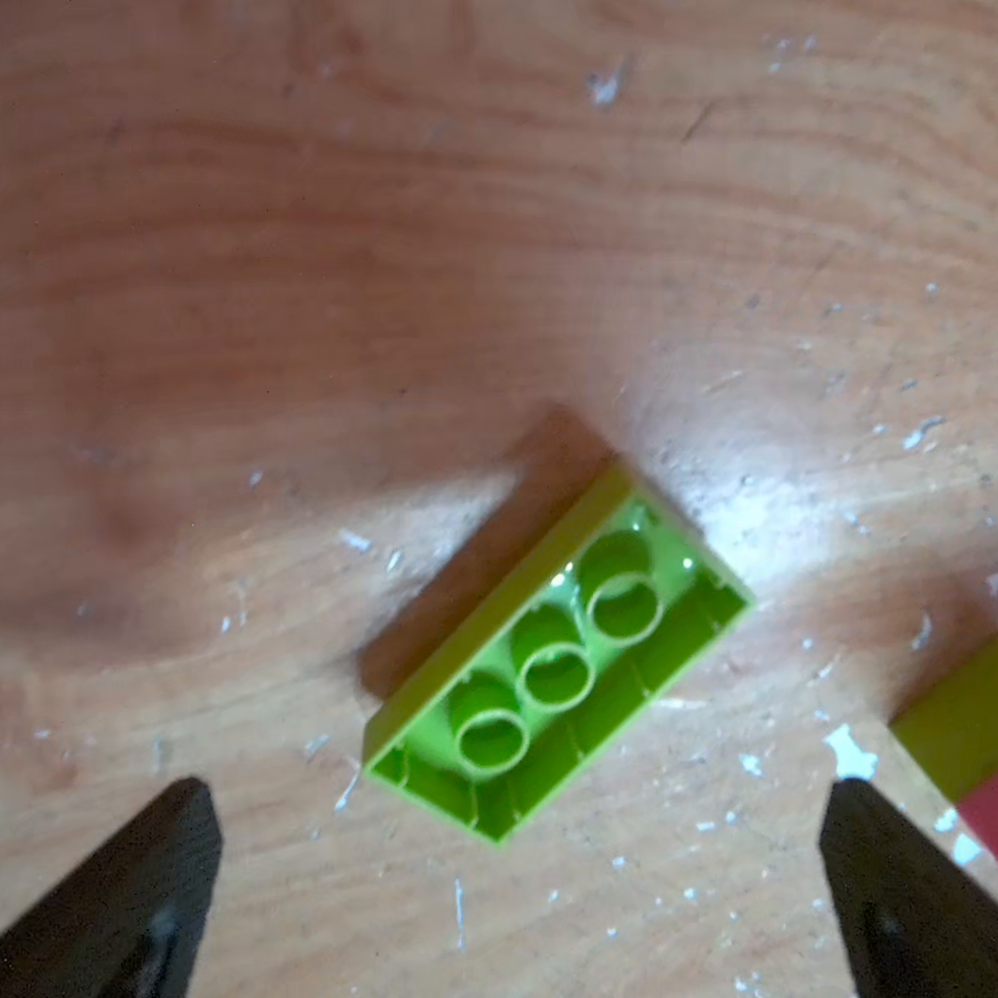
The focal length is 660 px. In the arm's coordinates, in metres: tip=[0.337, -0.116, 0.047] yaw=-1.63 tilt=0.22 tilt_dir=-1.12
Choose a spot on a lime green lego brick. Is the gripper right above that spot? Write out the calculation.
Lime green lego brick: pixel (615, 601)
Going straight down, the gripper lands at: (496, 716)
Gap right in the picture ≈ 0.021 m
Gap up in the picture ≈ 0.016 m
Picture right, in the arm's axes = (cos(yaw), sin(yaw)) = (cos(-1.63), sin(-1.63)) = (-0.059, -0.998)
Picture up, in the arm's axes = (-sin(yaw), cos(yaw)) = (0.998, -0.059)
Move = gap right · picture right + gap up · picture up = 0.021 · (-0.059, -0.998) + 0.016 · (0.998, -0.059) = (0.015, -0.022) m
Goal = tip + move = (0.337, -0.116) + (0.015, -0.022) = (0.352, -0.138) m
Distance to move = √(0.015² + (-0.022)²) = 0.027 m
Lined up (within 0.02 m)? 0.027 ≥ 0.02, so no
